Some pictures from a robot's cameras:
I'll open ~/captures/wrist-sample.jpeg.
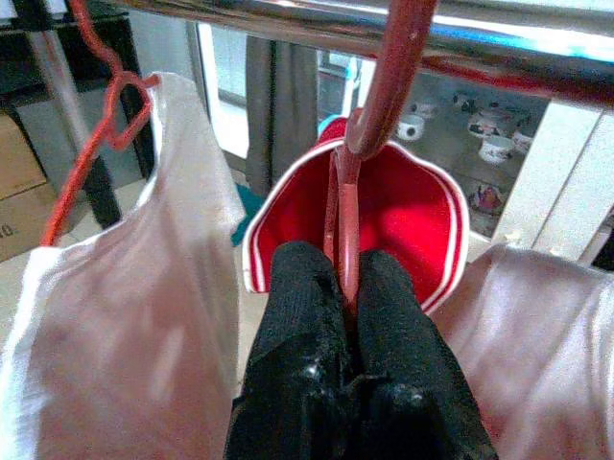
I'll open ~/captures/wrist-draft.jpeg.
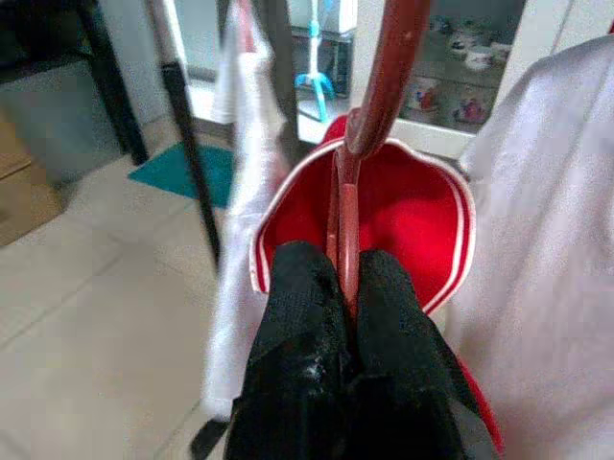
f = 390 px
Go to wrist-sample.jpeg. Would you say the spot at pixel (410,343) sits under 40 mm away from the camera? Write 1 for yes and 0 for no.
0
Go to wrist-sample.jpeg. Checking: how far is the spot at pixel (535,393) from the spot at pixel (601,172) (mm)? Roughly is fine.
The Euclidean distance from the spot at pixel (535,393) to the spot at pixel (601,172) measures 466 mm.
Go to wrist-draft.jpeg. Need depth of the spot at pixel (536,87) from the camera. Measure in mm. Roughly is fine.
The range from the camera to the spot at pixel (536,87) is 329 mm.
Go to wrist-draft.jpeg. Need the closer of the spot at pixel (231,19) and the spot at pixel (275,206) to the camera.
The nearer to the camera, of the spot at pixel (231,19) and the spot at pixel (275,206), is the spot at pixel (275,206).
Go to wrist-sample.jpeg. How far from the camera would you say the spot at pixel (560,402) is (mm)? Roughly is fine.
The camera's distance to the spot at pixel (560,402) comes out to 203 mm.
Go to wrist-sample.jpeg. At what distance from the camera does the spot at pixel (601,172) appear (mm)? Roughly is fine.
The spot at pixel (601,172) has a depth from the camera of 545 mm.
